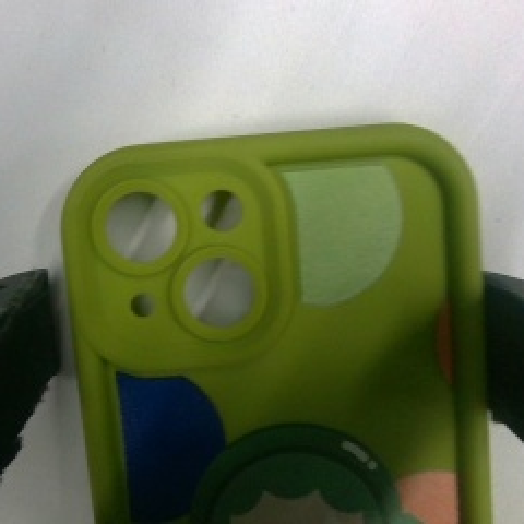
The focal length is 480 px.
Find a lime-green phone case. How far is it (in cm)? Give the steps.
Pixel: (271, 252)
Edge pixels: (76, 338), (482, 322)
Size in pixels = √((482 − 76)² + (338 − 322)²) = 406 px
Actual size ≈ 7.6 cm
Distance = focal length × actual size ÷ size in pixels = 480 × 7.6 ÷ 406 = 9.0 cm
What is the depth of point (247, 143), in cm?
8.5
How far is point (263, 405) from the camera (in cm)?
9.1
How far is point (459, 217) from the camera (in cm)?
8.7
